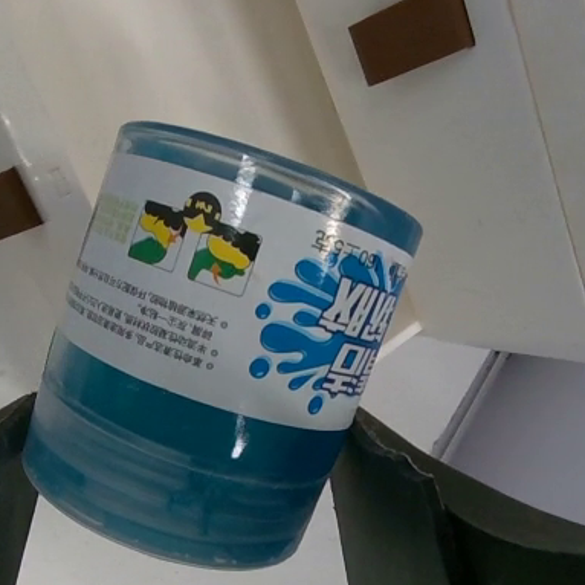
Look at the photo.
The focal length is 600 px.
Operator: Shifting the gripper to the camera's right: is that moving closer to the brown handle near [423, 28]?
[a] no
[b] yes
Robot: b
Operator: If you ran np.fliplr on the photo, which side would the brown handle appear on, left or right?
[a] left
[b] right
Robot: a
